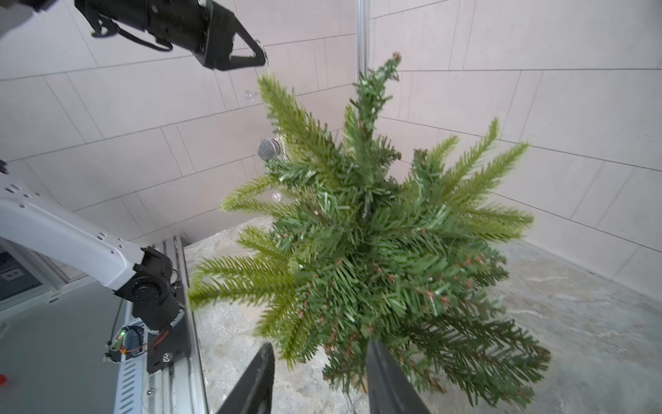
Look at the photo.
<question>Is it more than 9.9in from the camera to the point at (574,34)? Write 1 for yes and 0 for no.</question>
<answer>1</answer>
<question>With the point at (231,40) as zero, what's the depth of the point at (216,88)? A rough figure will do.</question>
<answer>12in more distance.</answer>
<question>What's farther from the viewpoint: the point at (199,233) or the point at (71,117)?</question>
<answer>It would be the point at (199,233).</answer>
